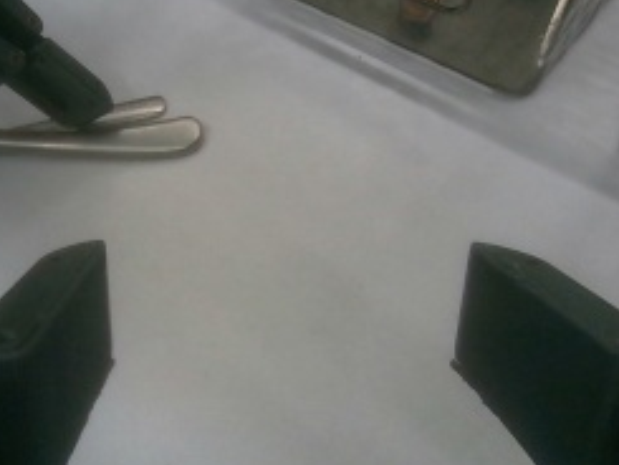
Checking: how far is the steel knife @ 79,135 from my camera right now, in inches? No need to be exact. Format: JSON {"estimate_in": 10}
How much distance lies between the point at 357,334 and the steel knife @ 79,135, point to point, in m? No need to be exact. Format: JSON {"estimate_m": 0.16}
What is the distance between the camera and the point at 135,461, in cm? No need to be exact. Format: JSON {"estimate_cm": 18}
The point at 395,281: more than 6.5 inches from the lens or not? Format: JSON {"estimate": true}
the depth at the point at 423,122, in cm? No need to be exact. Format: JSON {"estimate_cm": 25}
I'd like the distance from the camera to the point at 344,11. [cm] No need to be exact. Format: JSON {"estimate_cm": 27}
